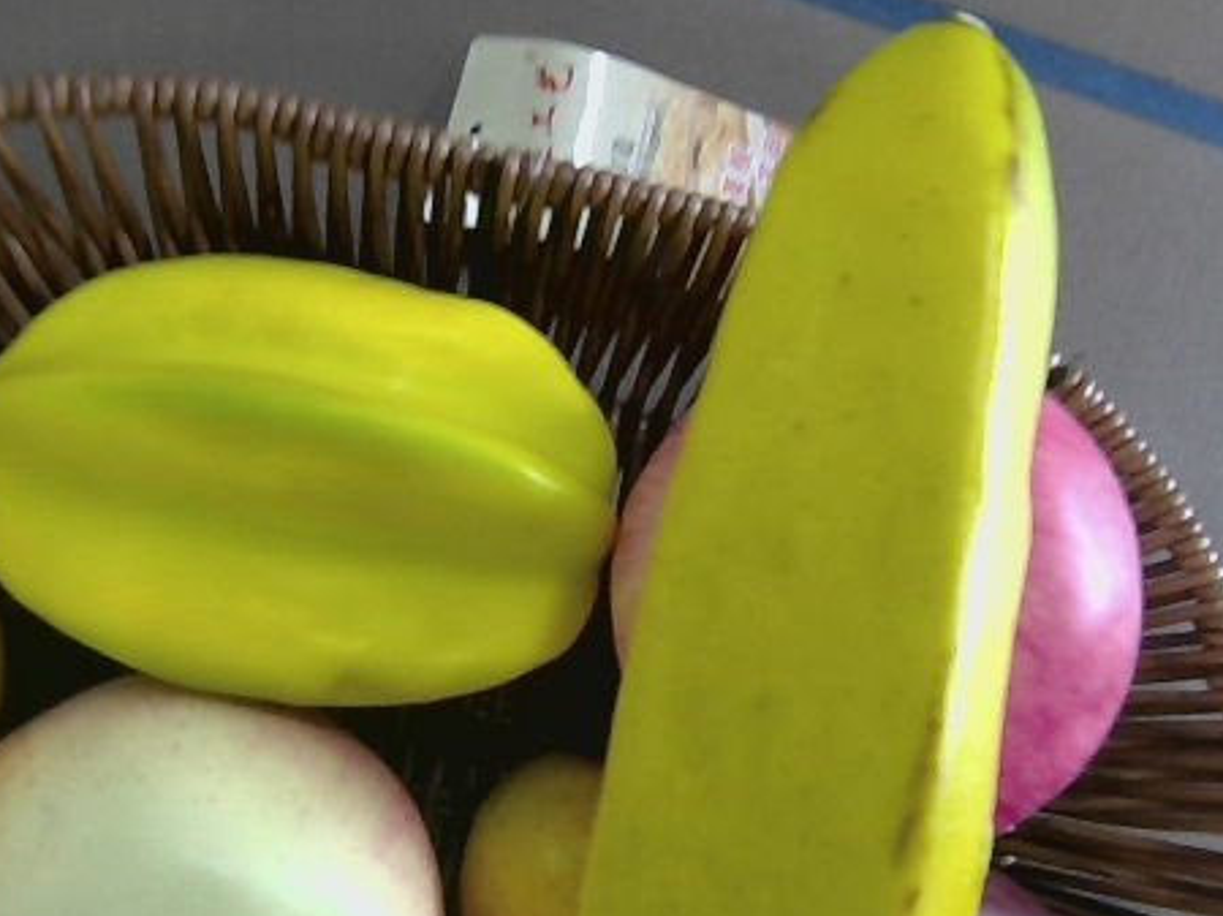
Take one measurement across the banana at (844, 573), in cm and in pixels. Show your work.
True size ≈ 3.8 cm
Edges: (657, 540), (1018, 605)
Apparent size = √((1018 - 657)² + (605 - 540)²) = 367 px
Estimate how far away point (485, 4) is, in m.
0.261
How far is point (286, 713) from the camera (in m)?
0.187
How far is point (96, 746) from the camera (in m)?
0.175
